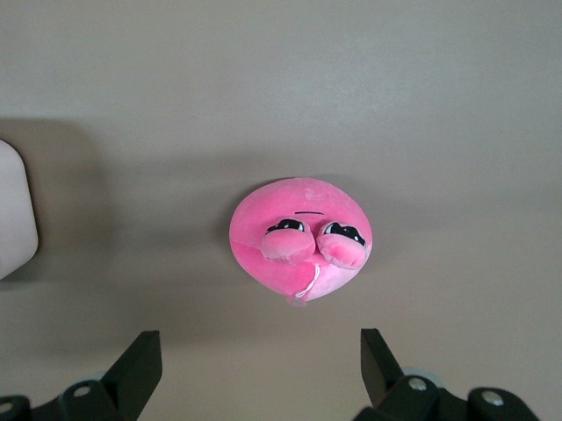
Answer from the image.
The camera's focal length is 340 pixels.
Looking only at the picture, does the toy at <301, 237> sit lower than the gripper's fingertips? No
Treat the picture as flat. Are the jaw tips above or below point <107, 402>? Above
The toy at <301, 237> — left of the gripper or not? No
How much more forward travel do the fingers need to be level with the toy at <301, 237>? 6.7 in
